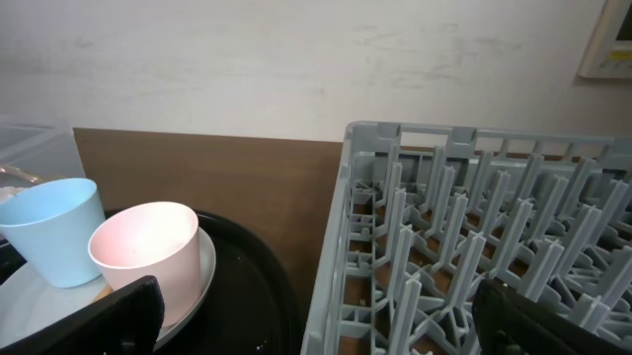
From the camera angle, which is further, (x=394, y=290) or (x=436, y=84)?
(x=436, y=84)

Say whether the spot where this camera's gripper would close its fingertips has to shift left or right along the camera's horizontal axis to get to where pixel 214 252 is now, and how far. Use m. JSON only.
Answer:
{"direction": "left", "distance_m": 0.095}

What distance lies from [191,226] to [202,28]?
43.4cm

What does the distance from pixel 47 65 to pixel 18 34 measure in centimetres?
6.7

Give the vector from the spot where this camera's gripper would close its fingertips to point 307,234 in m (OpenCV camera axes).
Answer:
(-0.007, 0.034, 0.291)

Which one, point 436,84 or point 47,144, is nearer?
point 47,144

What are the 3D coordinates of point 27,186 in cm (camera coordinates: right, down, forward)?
(-33.3, 1.1, 36.9)

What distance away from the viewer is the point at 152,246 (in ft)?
0.918

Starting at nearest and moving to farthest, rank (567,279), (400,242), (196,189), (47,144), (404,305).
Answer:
1. (404,305)
2. (400,242)
3. (567,279)
4. (47,144)
5. (196,189)

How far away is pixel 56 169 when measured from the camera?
0.403 meters

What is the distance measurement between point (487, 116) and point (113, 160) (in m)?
0.663

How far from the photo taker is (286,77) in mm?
577

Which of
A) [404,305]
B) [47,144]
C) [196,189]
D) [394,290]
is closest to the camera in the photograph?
[404,305]

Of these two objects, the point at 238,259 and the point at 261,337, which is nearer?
the point at 261,337

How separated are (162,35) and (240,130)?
217mm

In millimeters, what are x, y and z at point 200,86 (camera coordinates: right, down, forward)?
(-213, -173, 608)

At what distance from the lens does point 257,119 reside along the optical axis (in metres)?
0.624

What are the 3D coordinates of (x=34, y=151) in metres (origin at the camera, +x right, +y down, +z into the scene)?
(-0.323, -0.030, 0.367)

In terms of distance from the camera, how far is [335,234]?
0.222 m

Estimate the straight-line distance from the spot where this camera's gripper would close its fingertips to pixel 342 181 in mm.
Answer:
193

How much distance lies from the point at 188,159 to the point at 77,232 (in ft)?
0.979

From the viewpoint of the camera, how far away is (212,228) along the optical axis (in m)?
0.365

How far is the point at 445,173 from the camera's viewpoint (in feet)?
1.158

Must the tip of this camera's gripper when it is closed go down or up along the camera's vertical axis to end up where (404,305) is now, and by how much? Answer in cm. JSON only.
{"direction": "down", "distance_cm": 4.8}

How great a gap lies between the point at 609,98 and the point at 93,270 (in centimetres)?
76.6

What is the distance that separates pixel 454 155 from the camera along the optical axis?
0.425 meters

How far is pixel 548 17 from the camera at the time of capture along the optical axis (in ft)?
1.592
